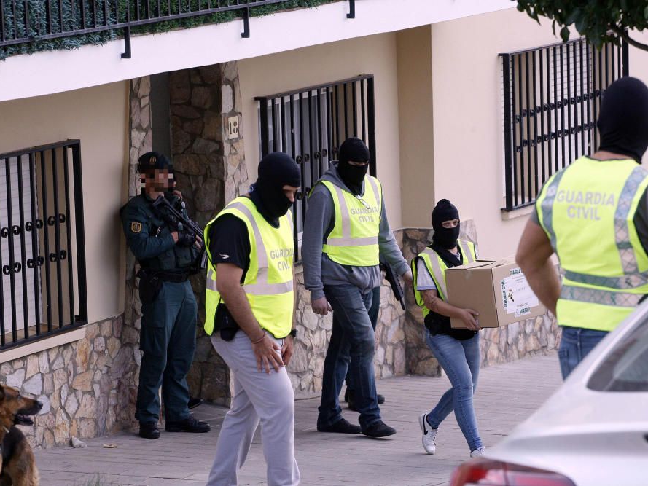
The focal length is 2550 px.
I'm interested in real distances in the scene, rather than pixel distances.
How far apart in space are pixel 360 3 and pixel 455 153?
12.9ft

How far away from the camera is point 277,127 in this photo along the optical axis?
20486 mm

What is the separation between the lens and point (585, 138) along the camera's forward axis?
2852 cm

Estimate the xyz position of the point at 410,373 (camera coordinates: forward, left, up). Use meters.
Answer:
(23.64, -0.80, -1.21)

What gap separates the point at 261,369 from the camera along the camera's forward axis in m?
12.3

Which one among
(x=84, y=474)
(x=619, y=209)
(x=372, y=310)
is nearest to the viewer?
(x=619, y=209)

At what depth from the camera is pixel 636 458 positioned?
20.7 feet

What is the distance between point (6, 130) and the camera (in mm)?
16088

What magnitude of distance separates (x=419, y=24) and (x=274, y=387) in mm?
9744

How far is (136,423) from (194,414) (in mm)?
976

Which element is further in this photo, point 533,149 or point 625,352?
point 533,149

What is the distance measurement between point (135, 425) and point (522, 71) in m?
9.20

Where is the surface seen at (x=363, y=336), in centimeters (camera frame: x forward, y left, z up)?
(1697, -26, -62)

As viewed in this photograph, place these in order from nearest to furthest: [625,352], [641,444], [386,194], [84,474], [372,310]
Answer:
[641,444]
[625,352]
[84,474]
[372,310]
[386,194]

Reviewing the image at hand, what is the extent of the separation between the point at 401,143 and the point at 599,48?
808 cm

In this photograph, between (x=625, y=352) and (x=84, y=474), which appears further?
(x=84, y=474)

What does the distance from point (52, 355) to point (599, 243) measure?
27.0ft

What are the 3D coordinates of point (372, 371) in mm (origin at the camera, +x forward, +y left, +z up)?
(17171, -328, -867)

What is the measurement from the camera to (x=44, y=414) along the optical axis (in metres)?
16.7

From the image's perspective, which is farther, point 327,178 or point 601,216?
point 327,178

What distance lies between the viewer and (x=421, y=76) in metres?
23.1

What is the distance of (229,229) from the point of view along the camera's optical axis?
1225cm

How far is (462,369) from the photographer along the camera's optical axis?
611 inches
